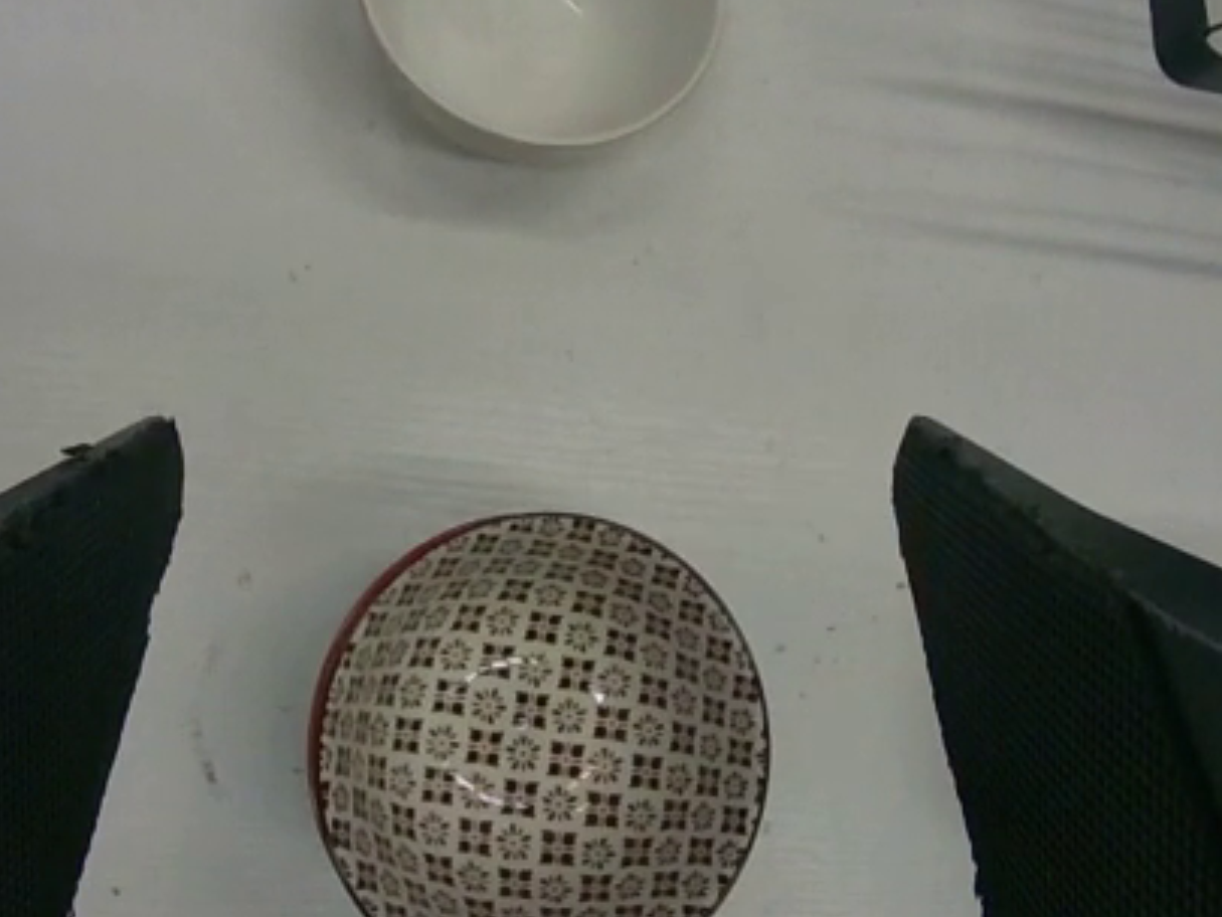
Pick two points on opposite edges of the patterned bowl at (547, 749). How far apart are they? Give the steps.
True span ≈ 11.6 cm
Opposite edges: (312, 758), (767, 758)
Apparent span = 767 - 312 = 455 px
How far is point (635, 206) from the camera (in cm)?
41.7
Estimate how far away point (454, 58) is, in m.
0.413
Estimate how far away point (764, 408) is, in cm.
41.1
